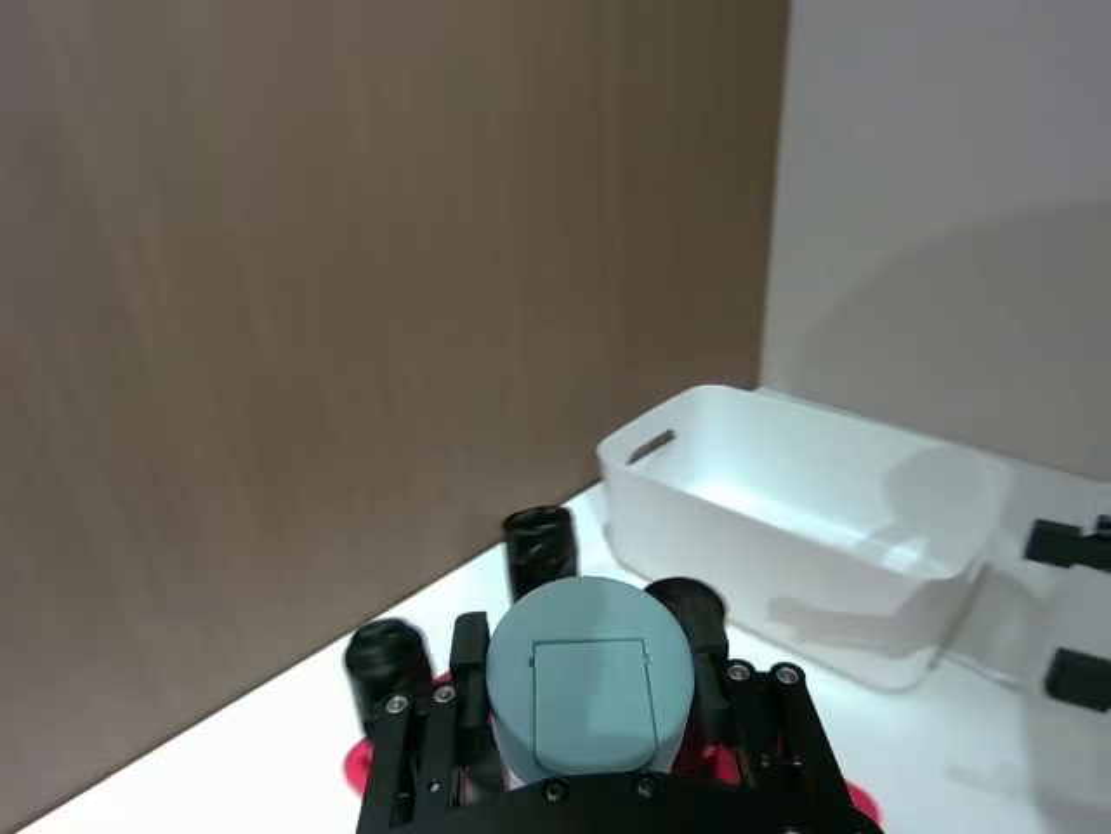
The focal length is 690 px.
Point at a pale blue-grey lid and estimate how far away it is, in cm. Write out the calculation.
Location: (578, 695)
Opposite edges: (486, 685), (694, 666)
Span in the image = √((694 - 486)² + (685 - 666)²) = 209 px
Real span ≈ 5.0 cm
Depth = focal length × real span / span in the image = 690 × 5.0 / 209 = 16.5 cm
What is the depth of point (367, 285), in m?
0.502
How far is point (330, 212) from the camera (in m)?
0.468
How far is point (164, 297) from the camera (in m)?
0.410
